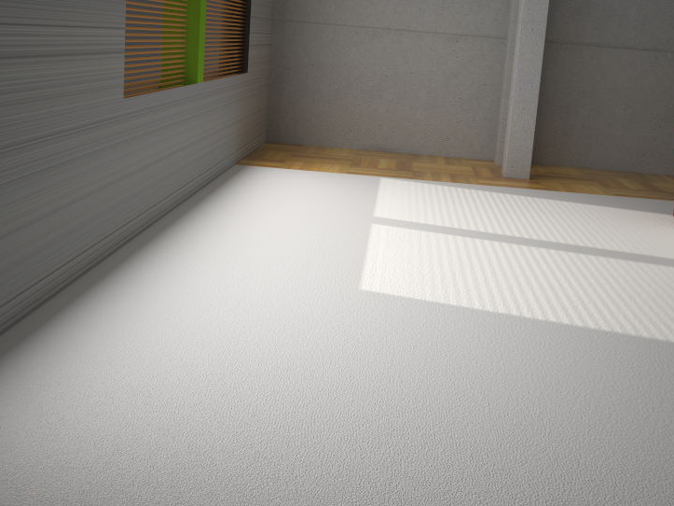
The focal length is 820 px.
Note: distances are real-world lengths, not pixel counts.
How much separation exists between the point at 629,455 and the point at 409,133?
543 cm

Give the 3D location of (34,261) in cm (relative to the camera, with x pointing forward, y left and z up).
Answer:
(286, 102, -3)

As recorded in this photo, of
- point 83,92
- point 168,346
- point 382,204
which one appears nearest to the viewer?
point 168,346

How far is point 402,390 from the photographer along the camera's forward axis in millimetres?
2458

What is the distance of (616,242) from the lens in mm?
4505

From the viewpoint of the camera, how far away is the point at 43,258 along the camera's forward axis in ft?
9.63

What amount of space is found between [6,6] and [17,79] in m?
0.23

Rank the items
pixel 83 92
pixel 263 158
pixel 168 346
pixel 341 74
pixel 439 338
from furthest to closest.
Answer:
pixel 341 74 > pixel 263 158 > pixel 83 92 > pixel 439 338 > pixel 168 346

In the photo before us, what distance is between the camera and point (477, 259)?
13.0ft

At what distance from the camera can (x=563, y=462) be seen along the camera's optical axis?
2.10m

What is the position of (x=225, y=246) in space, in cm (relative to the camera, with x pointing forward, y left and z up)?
(388, 52, 3)

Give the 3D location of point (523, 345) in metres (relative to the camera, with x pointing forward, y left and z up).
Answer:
(2.87, -0.65, -0.32)

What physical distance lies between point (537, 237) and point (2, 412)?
3.05 meters

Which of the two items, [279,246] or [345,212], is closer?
[279,246]

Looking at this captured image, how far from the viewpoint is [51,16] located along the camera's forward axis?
2.77m

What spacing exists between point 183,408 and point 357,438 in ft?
1.57

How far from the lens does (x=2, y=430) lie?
6.91 ft

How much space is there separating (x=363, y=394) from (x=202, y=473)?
1.98 feet

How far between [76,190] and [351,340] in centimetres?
120

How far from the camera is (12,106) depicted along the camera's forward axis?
101 inches

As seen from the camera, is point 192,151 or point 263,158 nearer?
point 192,151

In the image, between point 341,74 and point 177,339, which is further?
point 341,74

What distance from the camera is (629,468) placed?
209cm
